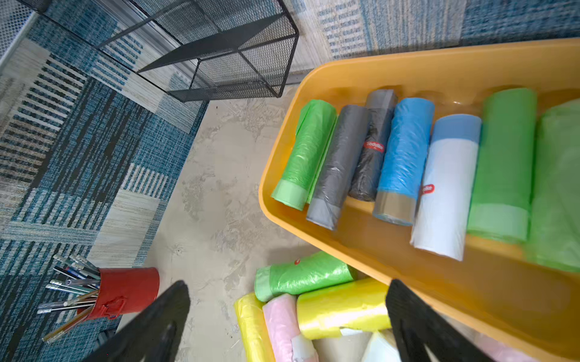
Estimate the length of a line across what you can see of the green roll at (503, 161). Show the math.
Actual size ≈ 14.9 cm
Opposite edges: (496, 239), (511, 89)
Apparent size = √((511 - 496)² + (239 - 89)²) = 151 px
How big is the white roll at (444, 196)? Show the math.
Actual size ≈ 14.6 cm
Opposite edges: (436, 253), (456, 114)
Apparent size = √((456 - 436)² + (253 - 114)²) = 140 px
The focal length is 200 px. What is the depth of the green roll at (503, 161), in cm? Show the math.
Distance from the camera = focal length · actual size / apparent size = 200 · 14.9 / 151 = 19.7 cm
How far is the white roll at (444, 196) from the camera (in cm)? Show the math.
Distance from the camera = focal length · actual size / apparent size = 200 · 14.6 / 140 = 20.9 cm
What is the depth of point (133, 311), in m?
0.459
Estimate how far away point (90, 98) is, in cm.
47.0
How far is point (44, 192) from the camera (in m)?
0.439
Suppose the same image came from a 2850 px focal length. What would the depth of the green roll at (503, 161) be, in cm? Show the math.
Distance from the camera = focal length · actual size / apparent size = 2850 · 14.9 / 151 = 281.2 cm
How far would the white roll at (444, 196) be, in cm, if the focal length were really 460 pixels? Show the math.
Distance from the camera = focal length · actual size / apparent size = 460 · 14.6 / 140 = 48.0 cm
